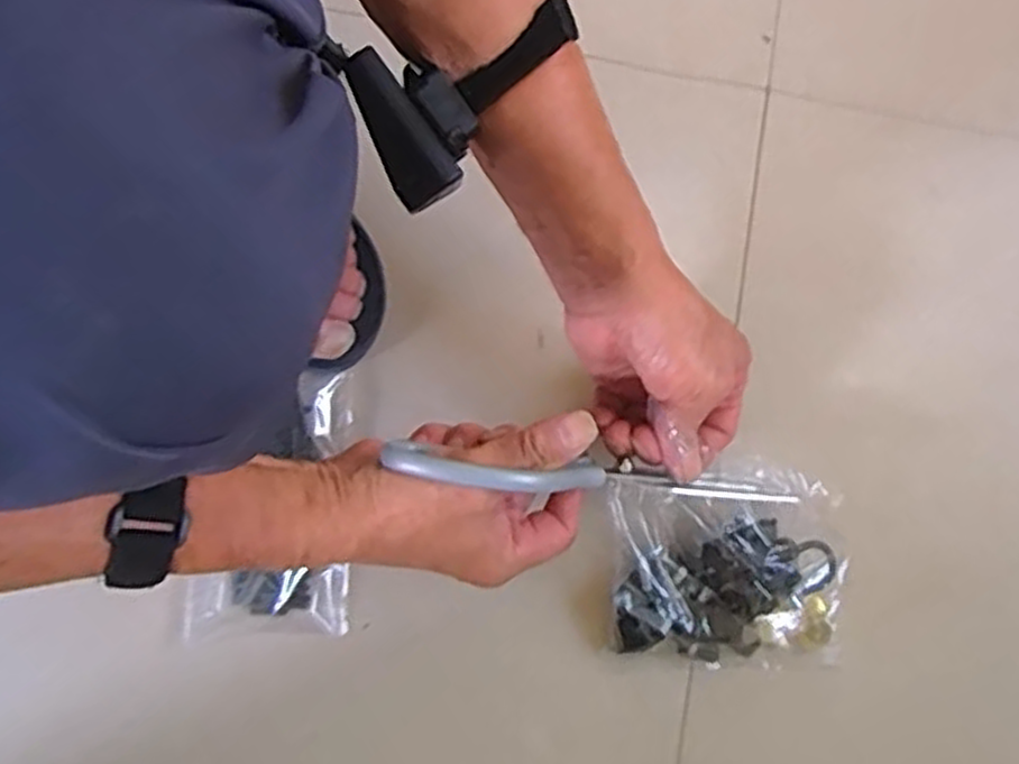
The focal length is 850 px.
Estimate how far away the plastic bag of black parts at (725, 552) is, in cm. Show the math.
Edges: (619, 564), (845, 564)
Real span ≈ 11.9 cm
Apparent span = 845 − 619 = 226 px
Depth = focal length × real span / apparent span = 850 × 11.9 / 226 = 44.8 cm
